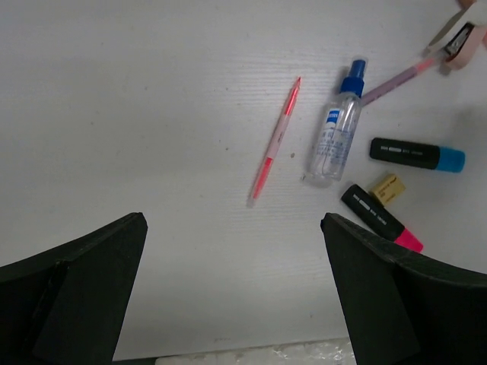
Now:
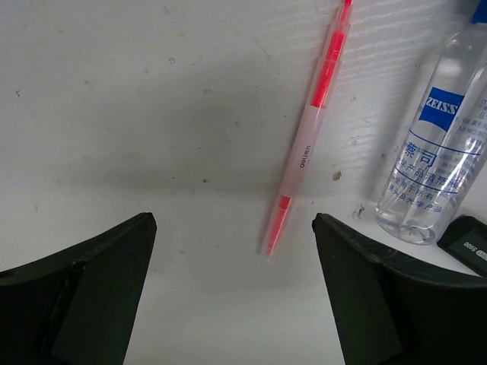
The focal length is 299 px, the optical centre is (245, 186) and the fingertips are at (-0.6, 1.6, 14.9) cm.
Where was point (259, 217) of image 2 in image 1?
[251, 175]
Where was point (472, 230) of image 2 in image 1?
[356, 188]
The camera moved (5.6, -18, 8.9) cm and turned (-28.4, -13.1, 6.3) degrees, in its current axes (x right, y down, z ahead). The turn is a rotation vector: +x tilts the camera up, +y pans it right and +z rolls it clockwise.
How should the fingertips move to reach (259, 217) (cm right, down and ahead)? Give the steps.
Same point in image 1: (251, 175)
Lens distortion: small
Without the rotation = (251, 175) rotated by (28.4, 13.1, -6.3) degrees = (318, 1)
Disparity in y = 1 − 217 = -216 px
Pixels from centre = 1 − 186 = -185 px
Depth = (focal length × move down − pixels from centre × move ahead) ÷ disparity = (299 × (-18) − (-185) × 8.9) ÷ (-216) = (-5382 − (-1646.5)) ÷ (-216) = -3735.5 ÷ (-216) = 17.3 cm
Right of the camera = (x − centre x) × depth ÷ focal length = (259 − 245) × 17.3 ÷ 299 = 0.8 cm
Down from the camera = (y − centre y) × depth ÷ focal length = (217 − 186) × 17.3 ÷ 299 = 1.8 cm
From the fingertips = (right, down, depth) − fingertips = (0.8, 1.8, 17.3) − (-0.6, 1.6, 14.9) = (1.4, 0.2, 2.4) cm
If I closed now, would that point be between the fingertips? no
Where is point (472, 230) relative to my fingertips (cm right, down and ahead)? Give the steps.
Same point in image 1: (356, 188)
Lens distortion: small
Without the rotation = (356, 188) rotated by (28.4, 13.1, -6.3) degrees = (460, -7)
Disparity in y = -7 − 230 = -237 px
Pixels from centre = -7 − 186 = -193 px
Depth = (focal length × move down − pixels from centre × move ahead) ÷ disparity = (299 × (-18) − (-193) × 8.9) ÷ (-237) = (-5382 − (-1717.7)) ÷ (-237) = -3664.3 ÷ (-237) = 15.5 cm
Right of the camera ≈ 12.0 cm
Down from the camera ≈ 2.3 cm
From the fingertips = (right, down, depth) − fingertips = (12.0, 2.3, 15.5) − (-0.6, 1.6, 14.9) = (12.6, 0.7, 0.6) cm
If I closed now, would that point be between the fingertips? no
